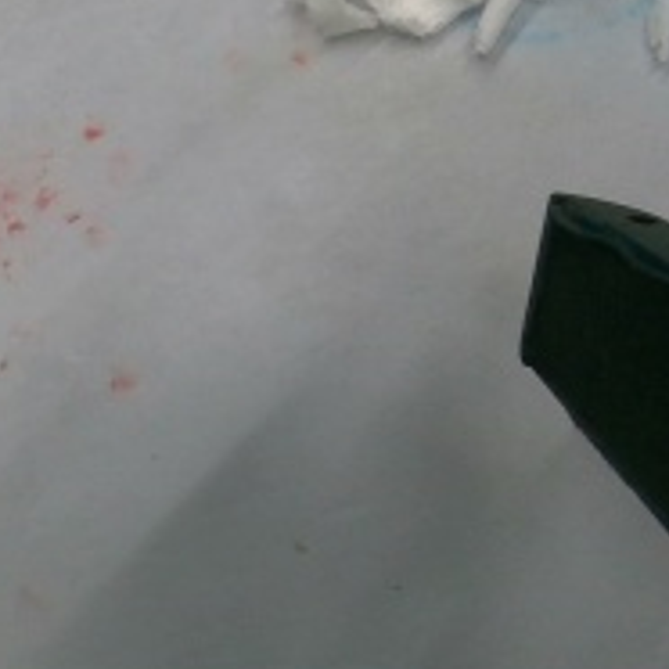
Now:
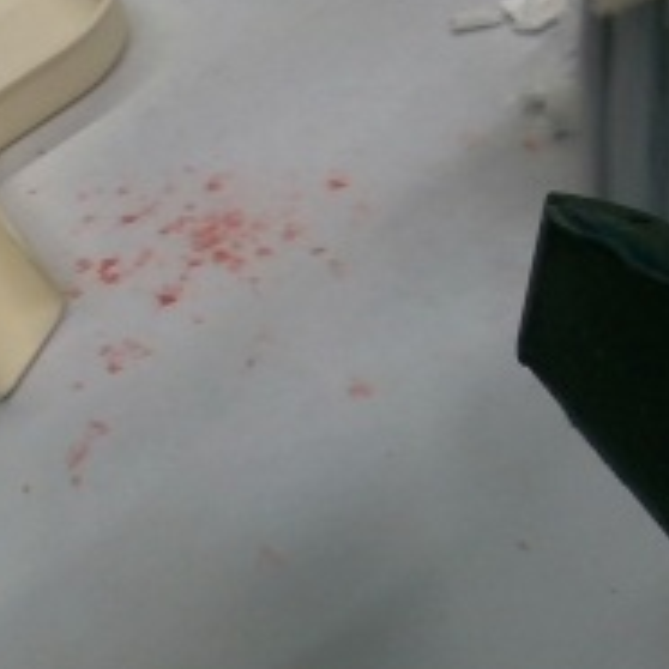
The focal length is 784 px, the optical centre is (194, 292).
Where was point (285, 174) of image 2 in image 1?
[38, 129]
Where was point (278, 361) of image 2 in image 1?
[34, 359]
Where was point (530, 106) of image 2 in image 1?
[296, 11]
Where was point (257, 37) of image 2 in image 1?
out of view
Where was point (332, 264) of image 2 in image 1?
[90, 232]
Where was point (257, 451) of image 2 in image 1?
[13, 472]
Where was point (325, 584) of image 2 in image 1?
[89, 623]
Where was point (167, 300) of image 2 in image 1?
out of view
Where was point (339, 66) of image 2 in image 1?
out of view
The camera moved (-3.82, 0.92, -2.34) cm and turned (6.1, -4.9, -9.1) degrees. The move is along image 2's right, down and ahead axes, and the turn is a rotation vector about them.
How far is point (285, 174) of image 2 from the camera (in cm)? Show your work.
Match in image 1: (38, 129)
Lens distortion: small
With the camera's turn undone = (38, 129) rotated by (-6.1, 4.9, 9.1) degrees = (129, 199)
Disparity in x = 129 - 285 = -156 px
Pixels from centre = 129 - 194 = -65 px
Depth = (focal length * move right - pixels from centre * move ahead) / disparity = (784 * (-3.82) - (-65) * (-2.34)) / (-156) = (-2994.88 - 152.1) / (-156) = -3146.98 / (-156) = 20.2 cm
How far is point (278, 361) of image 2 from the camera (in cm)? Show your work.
Match in image 1: (34, 359)
Lens distortion: small
With the camera's turn undone = (34, 359) rotated by (-6.1, 4.9, 9.1) degrees = (86, 421)
Disparity in x = 86 - 278 = -192 px
Pixels from centre = 86 - 194 = -108 px
Depth = (focal length * move right - pixels from centre * move ahead) / disparity = (784 * (-3.82) - (-108) * (-2.34)) / (-192) = (-2994.88 - 252.72) / (-192) = -3247.6 / (-192) = 16.9 cm
